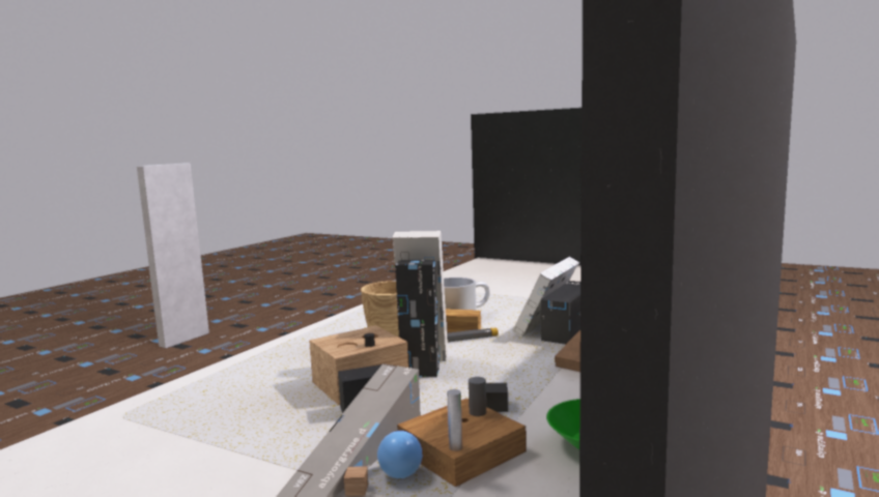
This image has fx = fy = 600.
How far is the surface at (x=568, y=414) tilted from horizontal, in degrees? 44
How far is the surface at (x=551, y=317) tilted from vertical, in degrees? 0
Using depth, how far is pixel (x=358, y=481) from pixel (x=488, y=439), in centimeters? 13.0
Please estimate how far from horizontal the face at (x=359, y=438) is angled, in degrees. 18
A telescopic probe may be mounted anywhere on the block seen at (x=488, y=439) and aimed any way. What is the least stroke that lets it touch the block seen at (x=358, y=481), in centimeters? 5.8
